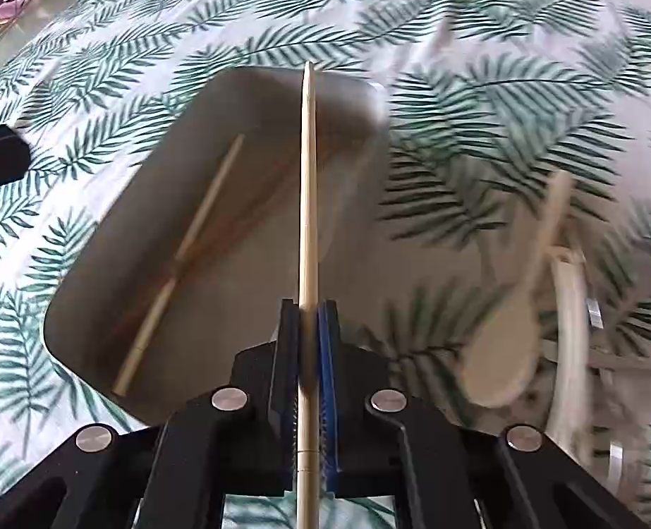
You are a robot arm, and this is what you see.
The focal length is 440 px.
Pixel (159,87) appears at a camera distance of 0.351 m.
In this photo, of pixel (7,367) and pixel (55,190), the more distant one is pixel (55,190).
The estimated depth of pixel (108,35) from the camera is 0.439 m.
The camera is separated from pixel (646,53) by 0.286 m.
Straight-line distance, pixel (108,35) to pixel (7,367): 0.417 m.
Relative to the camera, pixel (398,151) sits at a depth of 0.271 m.
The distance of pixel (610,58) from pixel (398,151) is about 0.228 m.
